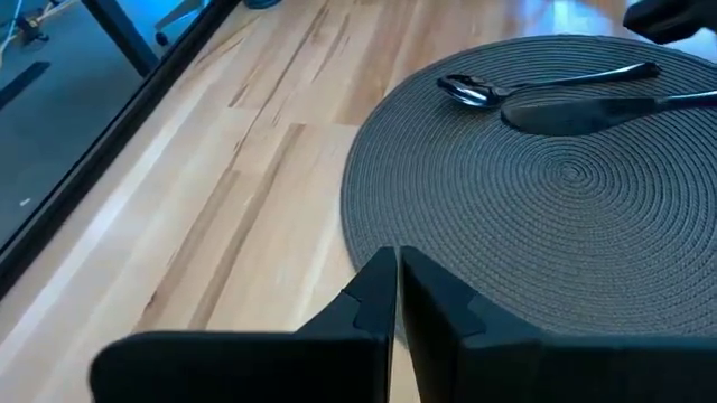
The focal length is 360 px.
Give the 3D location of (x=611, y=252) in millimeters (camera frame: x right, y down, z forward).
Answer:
(177, 33, 254)

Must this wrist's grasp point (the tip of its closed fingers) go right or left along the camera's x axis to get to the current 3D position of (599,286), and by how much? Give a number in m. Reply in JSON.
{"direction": "right", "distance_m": 0.151}

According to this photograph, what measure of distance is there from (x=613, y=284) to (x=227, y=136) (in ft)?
1.237

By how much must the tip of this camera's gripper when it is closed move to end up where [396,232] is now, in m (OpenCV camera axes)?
(0.018, 0.002, 0.185)

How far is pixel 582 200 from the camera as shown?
28.0 centimetres

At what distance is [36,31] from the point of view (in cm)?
241.8

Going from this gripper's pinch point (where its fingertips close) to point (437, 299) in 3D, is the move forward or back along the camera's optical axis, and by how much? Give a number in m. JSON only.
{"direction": "back", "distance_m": 0.038}

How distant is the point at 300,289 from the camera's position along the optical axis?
0.281 meters

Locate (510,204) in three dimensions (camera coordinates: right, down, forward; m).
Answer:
(0.119, -0.001, 0.290)

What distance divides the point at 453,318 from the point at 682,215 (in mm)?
293

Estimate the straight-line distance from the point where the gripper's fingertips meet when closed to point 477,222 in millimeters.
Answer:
195

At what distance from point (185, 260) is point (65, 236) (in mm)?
145

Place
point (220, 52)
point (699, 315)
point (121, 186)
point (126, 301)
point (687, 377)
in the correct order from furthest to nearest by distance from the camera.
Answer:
point (220, 52) → point (121, 186) → point (126, 301) → point (699, 315) → point (687, 377)

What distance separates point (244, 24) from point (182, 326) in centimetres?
44.5

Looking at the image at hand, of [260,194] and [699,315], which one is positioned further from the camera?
[260,194]

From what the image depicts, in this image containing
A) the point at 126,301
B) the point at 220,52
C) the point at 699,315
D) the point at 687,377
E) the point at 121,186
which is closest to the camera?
the point at 687,377

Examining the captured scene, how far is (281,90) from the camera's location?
0.429 metres

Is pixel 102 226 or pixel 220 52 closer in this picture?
pixel 102 226

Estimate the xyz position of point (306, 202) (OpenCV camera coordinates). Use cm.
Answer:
(-5.0, -0.4, 32.8)

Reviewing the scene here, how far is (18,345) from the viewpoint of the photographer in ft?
0.962

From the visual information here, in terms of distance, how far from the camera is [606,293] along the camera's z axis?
0.240 m

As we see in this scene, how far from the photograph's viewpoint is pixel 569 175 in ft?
0.966

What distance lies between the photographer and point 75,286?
0.318 metres

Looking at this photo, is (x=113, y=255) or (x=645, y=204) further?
(x=113, y=255)

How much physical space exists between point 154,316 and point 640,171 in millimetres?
405

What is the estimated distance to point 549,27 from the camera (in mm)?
411

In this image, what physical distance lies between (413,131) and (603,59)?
0.207 metres
